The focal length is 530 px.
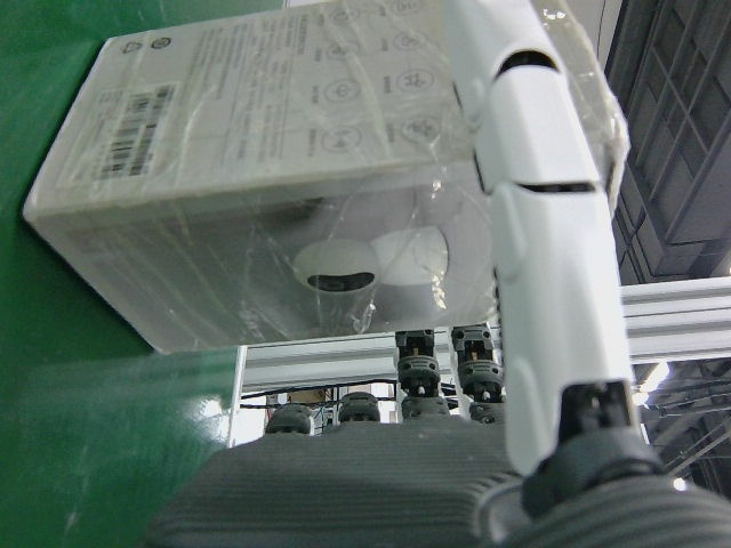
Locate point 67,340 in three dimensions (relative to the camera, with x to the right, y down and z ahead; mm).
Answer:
(-87, 18, 154)

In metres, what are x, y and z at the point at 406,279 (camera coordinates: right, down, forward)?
(0.012, 0.000, 0.164)

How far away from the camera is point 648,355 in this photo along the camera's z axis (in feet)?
1.441

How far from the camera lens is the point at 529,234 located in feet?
0.227

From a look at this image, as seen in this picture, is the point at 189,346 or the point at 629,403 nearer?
the point at 629,403

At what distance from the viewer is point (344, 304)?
17.5 cm

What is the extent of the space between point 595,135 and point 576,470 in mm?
78

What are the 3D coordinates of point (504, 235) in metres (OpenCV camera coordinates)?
(0.019, -0.006, 0.073)

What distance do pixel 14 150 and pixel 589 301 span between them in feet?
0.477

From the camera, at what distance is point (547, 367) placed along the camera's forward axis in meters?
0.064

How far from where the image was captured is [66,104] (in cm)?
16.4

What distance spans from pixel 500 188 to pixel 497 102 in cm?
1.3

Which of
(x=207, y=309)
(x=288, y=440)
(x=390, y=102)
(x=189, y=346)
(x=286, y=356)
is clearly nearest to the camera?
(x=288, y=440)

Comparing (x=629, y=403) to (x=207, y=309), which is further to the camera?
(x=207, y=309)

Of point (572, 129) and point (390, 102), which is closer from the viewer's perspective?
point (572, 129)

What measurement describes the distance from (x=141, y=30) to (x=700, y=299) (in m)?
0.445

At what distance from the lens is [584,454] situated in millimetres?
60

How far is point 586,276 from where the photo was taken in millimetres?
66

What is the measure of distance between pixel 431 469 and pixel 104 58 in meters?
0.171

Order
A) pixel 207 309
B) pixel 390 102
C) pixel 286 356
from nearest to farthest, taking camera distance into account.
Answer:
pixel 390 102 → pixel 207 309 → pixel 286 356

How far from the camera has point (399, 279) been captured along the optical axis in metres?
0.164

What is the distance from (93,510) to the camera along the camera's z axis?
16.3 cm
